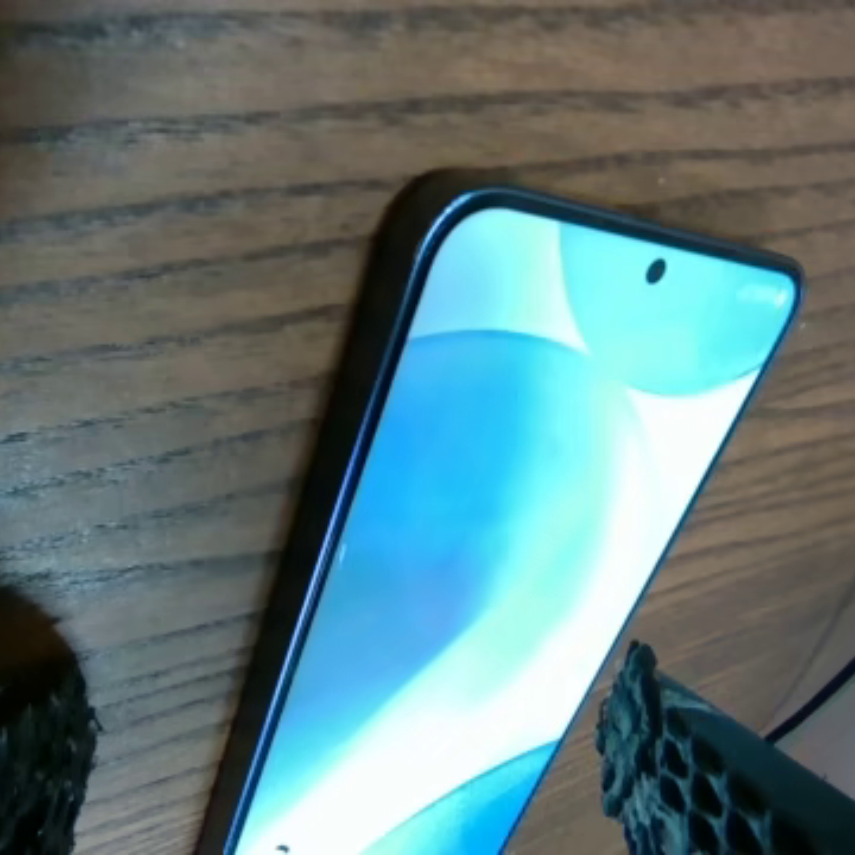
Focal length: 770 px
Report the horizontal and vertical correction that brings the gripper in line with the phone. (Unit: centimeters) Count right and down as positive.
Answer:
[+2.8, -4.1]
